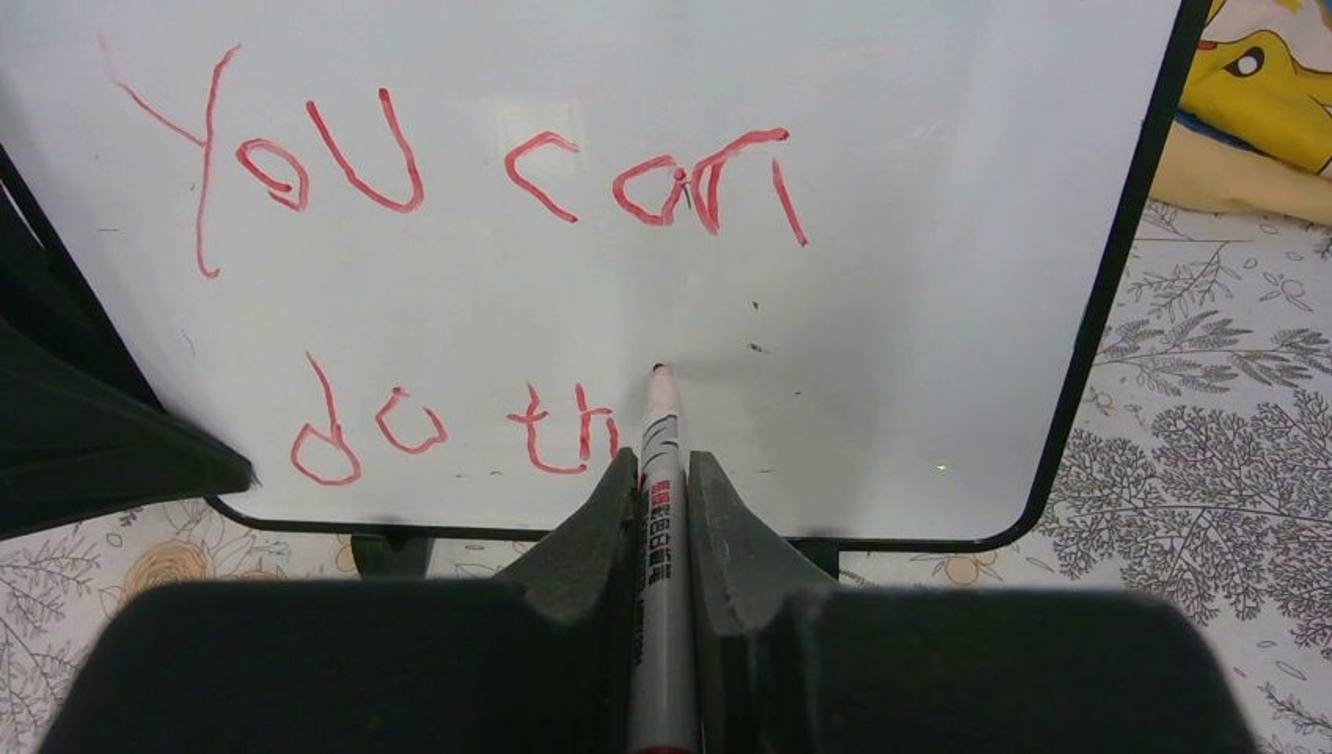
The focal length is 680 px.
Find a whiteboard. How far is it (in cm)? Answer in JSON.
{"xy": [409, 223], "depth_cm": 18.5}
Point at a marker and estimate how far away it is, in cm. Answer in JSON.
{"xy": [663, 706], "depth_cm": 7.9}
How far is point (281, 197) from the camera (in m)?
0.184
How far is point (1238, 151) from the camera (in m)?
0.292
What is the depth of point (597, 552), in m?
0.089
